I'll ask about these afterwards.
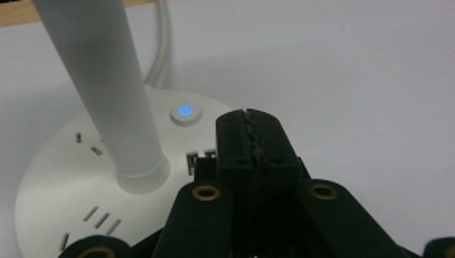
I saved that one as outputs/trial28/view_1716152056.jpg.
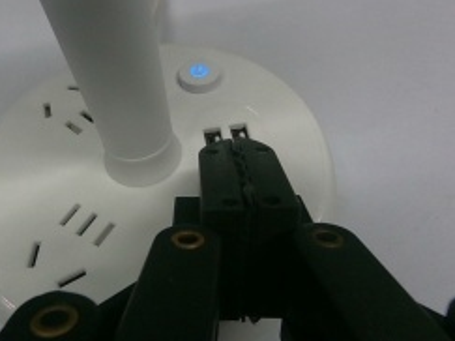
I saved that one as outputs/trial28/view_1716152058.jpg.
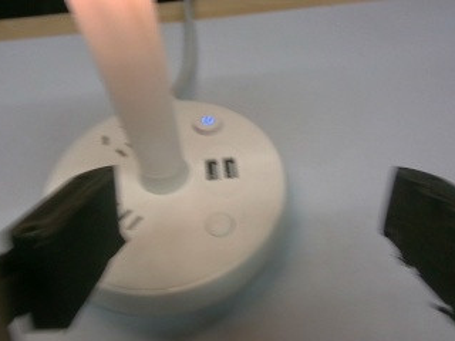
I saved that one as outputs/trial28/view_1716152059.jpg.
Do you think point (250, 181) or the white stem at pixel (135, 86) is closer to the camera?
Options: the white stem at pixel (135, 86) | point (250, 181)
the white stem at pixel (135, 86)
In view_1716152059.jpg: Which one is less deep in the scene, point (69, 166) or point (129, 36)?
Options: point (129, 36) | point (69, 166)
point (129, 36)
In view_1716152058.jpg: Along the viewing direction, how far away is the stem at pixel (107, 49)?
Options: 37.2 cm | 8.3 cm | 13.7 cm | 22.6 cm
8.3 cm
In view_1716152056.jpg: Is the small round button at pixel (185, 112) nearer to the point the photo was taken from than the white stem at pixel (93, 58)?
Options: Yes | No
No
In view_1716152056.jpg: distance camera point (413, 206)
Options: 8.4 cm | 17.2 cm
17.2 cm
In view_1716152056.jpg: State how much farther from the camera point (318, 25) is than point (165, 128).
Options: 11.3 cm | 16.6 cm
11.3 cm
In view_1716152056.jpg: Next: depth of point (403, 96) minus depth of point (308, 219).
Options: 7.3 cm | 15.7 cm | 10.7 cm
15.7 cm
